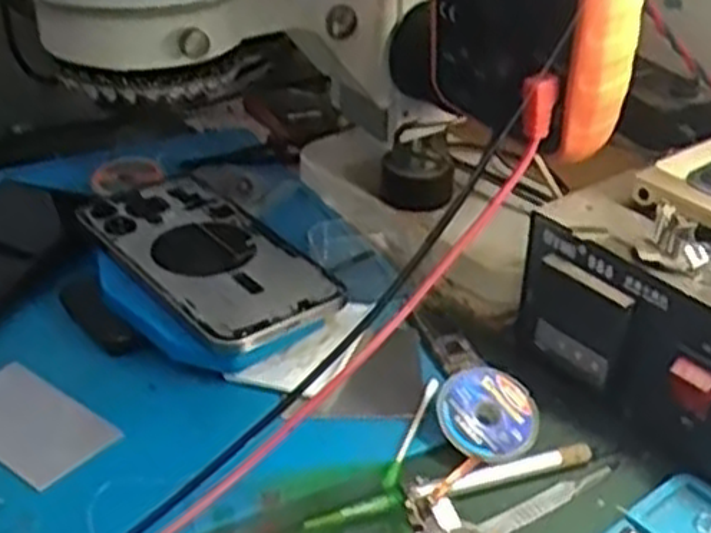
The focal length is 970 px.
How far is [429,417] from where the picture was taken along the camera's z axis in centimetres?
43.5

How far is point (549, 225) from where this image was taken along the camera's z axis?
0.43 metres

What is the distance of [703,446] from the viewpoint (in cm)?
39.8

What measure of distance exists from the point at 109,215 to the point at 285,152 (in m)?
0.16

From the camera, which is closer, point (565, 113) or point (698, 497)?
point (565, 113)

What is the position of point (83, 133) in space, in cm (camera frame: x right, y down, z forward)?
(-18.4, -9.0, 66.3)

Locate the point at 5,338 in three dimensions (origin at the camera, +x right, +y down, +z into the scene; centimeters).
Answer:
(-16.5, 3.4, 46.2)

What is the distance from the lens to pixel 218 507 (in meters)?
0.38

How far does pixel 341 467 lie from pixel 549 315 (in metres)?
0.12

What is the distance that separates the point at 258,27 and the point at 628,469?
0.25 meters

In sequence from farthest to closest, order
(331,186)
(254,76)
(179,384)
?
(254,76) > (331,186) > (179,384)

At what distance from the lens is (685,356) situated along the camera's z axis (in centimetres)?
38.6

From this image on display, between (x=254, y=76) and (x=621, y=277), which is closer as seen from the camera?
(x=621, y=277)

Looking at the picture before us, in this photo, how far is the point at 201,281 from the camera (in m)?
0.48

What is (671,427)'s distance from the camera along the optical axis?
405 millimetres

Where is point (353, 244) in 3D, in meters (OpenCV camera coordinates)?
(-0.001, -0.013, 0.562)

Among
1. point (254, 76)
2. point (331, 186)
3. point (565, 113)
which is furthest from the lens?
point (254, 76)

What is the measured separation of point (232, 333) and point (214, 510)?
87mm

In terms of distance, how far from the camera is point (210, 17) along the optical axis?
39.7cm

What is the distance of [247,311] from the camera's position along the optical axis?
449 mm

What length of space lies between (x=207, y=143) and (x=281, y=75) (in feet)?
0.38

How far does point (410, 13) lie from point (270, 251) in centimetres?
13.6

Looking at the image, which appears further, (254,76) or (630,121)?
(254,76)
